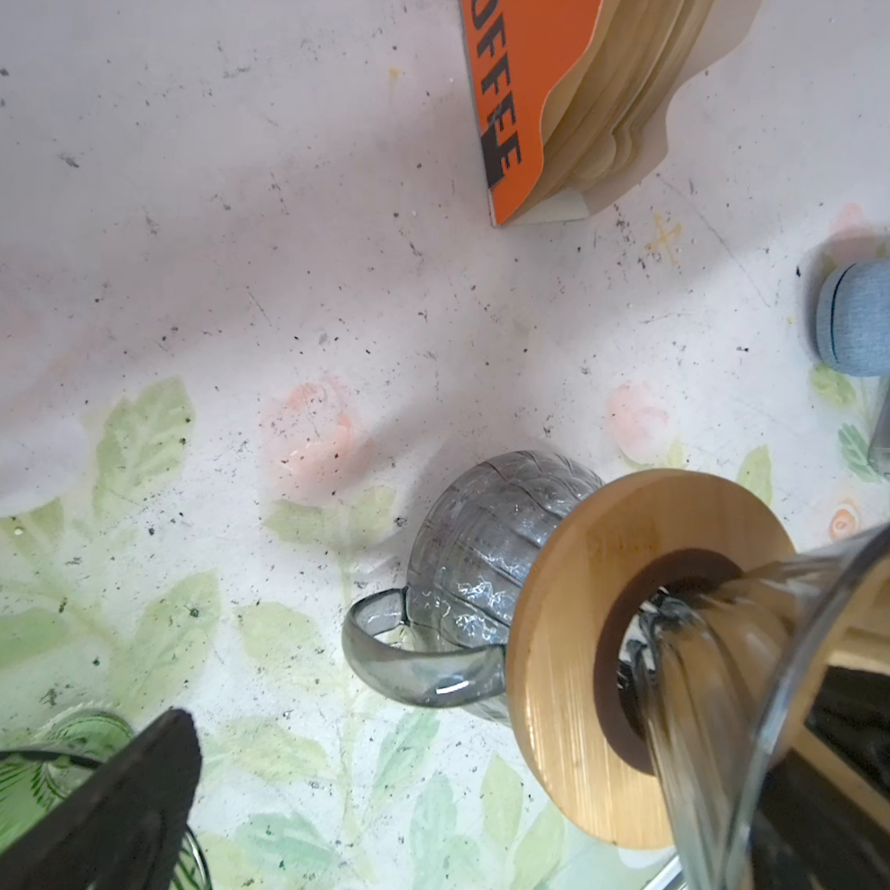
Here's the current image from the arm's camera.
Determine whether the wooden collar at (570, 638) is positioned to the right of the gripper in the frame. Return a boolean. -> True
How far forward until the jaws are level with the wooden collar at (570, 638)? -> 3.8 cm
